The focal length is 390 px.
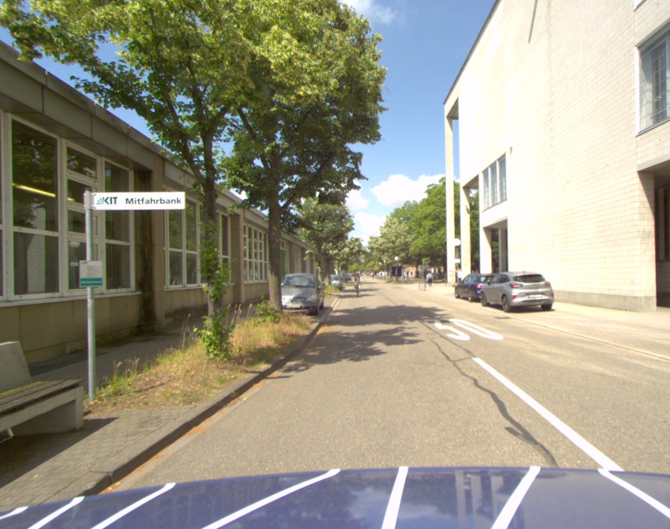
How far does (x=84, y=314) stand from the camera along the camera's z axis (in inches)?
356

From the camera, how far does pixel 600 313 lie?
13.2 m

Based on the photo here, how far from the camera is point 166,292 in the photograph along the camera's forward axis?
12.7 metres

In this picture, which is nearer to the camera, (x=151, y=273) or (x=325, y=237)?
(x=151, y=273)

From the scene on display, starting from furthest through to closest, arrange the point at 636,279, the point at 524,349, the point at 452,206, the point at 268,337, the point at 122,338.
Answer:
the point at 452,206
the point at 636,279
the point at 122,338
the point at 268,337
the point at 524,349

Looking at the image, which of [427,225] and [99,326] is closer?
[99,326]

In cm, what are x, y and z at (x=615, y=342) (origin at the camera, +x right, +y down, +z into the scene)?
(664, 183, 810)

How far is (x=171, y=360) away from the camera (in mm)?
7047

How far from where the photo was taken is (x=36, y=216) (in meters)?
11.1

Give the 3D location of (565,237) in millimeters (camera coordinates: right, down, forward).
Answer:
(10381, -1236, 15846)

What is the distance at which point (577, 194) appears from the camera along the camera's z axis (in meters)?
14.9

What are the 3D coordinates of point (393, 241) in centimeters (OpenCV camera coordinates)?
(837, -315, 5185)

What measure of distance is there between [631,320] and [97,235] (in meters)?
15.0

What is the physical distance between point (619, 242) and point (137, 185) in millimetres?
14999

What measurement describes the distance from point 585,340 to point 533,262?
11.6m

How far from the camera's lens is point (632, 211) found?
11553 millimetres

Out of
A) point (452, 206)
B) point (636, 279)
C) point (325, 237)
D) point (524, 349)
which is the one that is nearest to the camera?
point (524, 349)

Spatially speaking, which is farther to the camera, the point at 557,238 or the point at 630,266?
the point at 557,238

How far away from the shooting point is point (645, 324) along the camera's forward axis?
10.0 meters

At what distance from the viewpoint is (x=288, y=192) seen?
1213cm

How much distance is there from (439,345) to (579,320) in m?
6.47

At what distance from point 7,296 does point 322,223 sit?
19.4 m

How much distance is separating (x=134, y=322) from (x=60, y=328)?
7.86 ft
